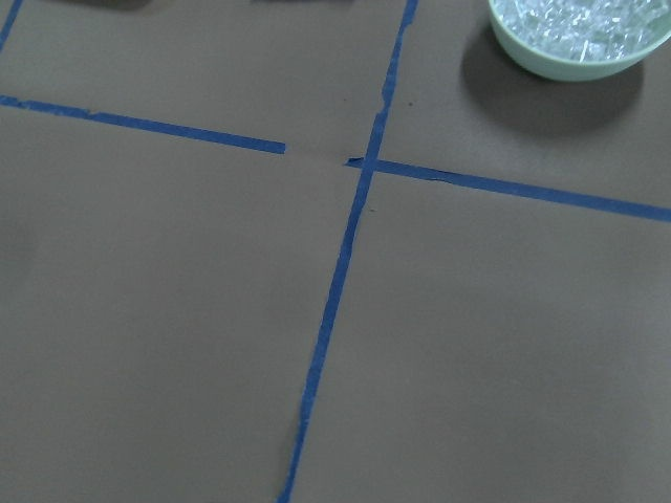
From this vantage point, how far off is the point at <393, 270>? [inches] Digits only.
14.4
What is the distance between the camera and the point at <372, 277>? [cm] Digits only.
36.7
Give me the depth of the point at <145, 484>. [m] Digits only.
0.356
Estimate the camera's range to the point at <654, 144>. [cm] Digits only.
35.7
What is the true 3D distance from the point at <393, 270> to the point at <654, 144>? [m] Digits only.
0.214
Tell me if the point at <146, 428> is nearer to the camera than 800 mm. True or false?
true
